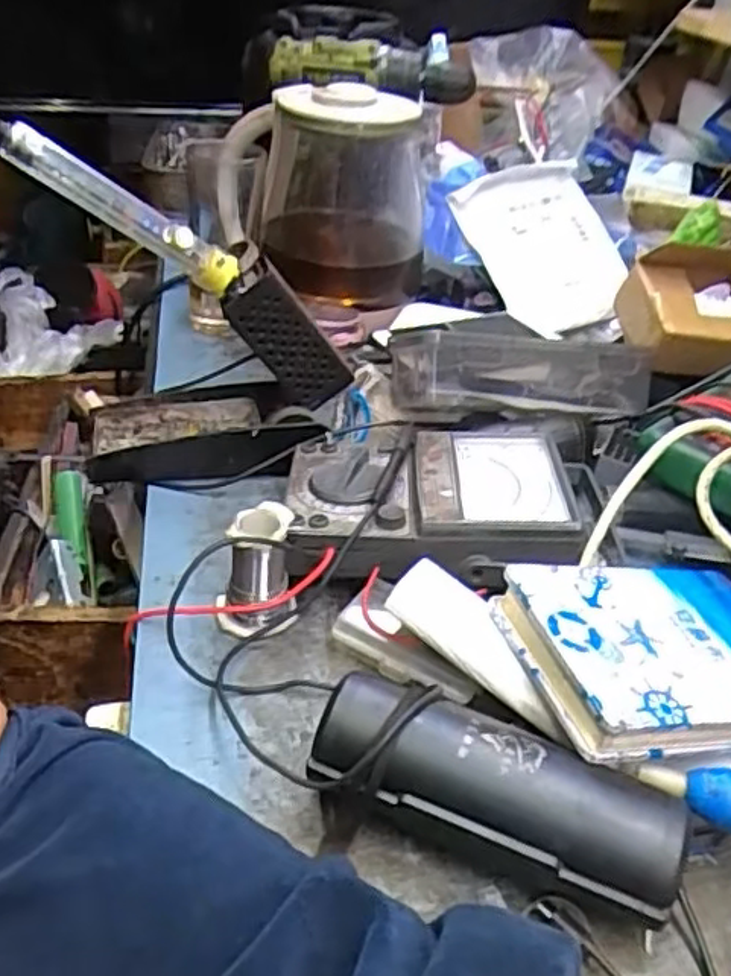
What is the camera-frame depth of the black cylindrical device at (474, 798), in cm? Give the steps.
Edges: (318, 721), (680, 879)
Actual size parallel to the image plane ~ 16.6 cm
Size in the image = sqrt((680 - 318)**2 + (879 - 721)**2) = 395 px
Focal length ~ 850 px
Depth = focal length * actual size / size in the image = 850 * 16.6 / 395 = 35.7 cm
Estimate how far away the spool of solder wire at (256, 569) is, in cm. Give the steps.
Edges: (256, 504), (256, 632)
Actual size parallel to the image plane ~ 6.8 cm
Size in the image = 632 - 504 = 128 px
Depth = focal length * actual size / size in the image = 850 * 6.8 / 128 = 45.2 cm
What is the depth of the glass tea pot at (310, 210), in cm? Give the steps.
Edges: (339, 81), (339, 305)
Actual size parallel to the image plane ~ 19.2 cm
Size in the image = 305 - 81 = 224 px
Depth = focal length * actual size / size in the image = 850 * 19.2 / 224 = 72.9 cm
